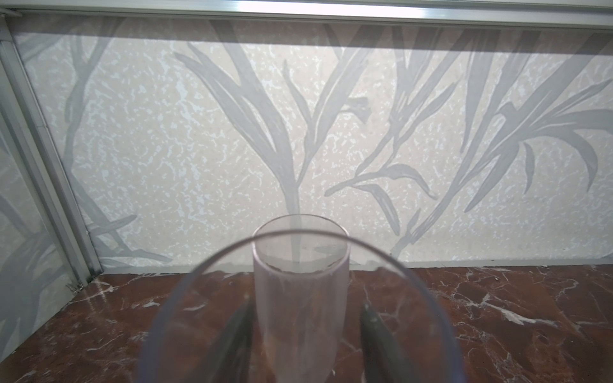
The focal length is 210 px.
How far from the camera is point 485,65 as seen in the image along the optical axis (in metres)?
0.336

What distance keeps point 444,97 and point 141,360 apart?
1.753 ft

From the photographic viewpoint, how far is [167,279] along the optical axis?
1.234ft

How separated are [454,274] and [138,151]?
0.584 meters

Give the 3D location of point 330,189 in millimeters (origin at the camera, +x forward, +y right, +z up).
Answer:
(395, 45, 3)

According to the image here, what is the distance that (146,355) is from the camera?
254mm

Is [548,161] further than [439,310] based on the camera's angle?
Yes

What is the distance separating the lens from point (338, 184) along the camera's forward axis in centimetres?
39.3

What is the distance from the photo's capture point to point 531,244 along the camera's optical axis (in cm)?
45.4

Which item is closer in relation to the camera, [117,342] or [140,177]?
[117,342]

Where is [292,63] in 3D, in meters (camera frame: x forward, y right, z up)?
(0.323, -0.020, 0.179)

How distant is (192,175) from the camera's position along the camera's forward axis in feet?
1.225

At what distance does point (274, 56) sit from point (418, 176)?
1.018 ft

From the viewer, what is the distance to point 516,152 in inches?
15.24

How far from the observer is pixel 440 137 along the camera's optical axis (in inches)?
14.67

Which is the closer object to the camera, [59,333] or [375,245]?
[59,333]

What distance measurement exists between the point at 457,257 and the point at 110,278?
0.668 meters
